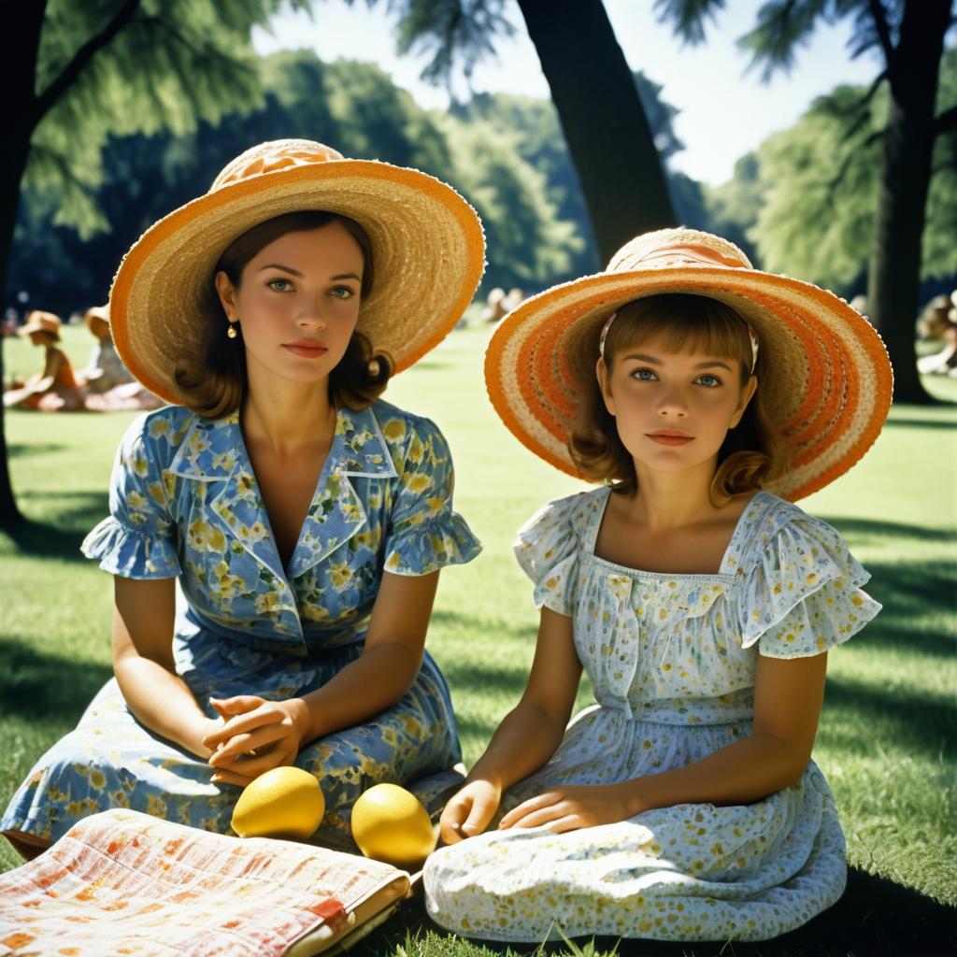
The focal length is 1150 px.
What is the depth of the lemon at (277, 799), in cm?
282.0
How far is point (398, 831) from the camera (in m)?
2.873
